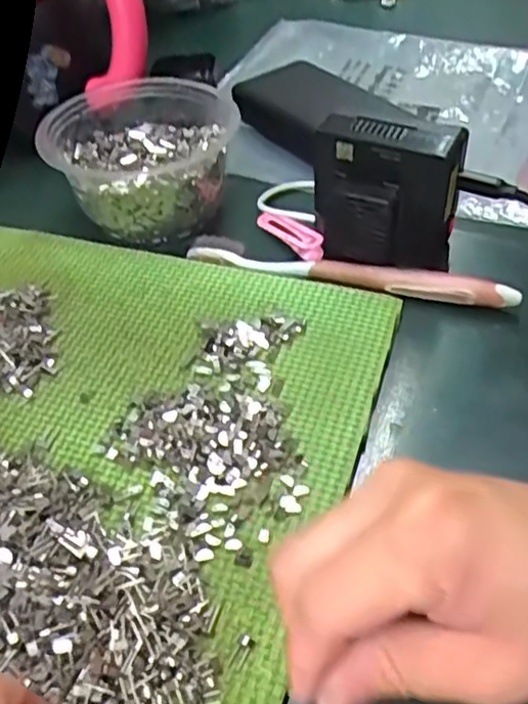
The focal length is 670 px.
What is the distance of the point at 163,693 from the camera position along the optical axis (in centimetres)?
22.0

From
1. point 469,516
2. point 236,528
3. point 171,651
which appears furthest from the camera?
point 236,528

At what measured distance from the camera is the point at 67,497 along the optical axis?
10.87 inches

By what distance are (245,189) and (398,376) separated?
203 millimetres

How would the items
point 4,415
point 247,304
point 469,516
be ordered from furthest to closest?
point 247,304 → point 4,415 → point 469,516

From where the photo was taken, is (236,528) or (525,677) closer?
(525,677)

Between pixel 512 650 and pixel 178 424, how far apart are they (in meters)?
0.171

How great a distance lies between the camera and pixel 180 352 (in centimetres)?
34.2

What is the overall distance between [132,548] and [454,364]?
0.183 m

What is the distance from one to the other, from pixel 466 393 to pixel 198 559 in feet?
0.506

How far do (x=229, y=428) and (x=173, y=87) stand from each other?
247 mm

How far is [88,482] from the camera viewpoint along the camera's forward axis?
0.284 metres

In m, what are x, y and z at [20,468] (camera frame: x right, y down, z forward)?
(-0.102, 0.049, 0.282)

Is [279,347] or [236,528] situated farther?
[279,347]

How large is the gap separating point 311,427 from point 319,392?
0.022 metres

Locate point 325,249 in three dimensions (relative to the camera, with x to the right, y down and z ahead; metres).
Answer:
(0.037, -0.061, 0.404)

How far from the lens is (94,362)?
1.123 ft

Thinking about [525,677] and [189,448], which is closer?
[525,677]

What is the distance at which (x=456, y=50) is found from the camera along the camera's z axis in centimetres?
57.9

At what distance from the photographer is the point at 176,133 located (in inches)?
17.64

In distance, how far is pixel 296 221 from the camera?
417mm

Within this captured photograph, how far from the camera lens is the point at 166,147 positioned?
0.447 metres

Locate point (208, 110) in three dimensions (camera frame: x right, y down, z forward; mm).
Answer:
(-35, -152, 436)
